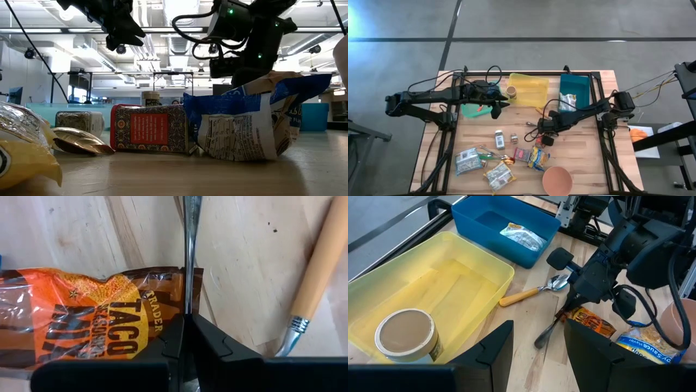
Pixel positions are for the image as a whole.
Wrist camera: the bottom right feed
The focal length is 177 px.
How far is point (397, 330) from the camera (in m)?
0.20
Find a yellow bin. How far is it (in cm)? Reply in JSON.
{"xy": [429, 294], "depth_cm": 35.8}
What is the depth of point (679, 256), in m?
0.21
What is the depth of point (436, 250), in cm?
39.8
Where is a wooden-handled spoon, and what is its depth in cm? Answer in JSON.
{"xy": [528, 294], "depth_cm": 40.2}
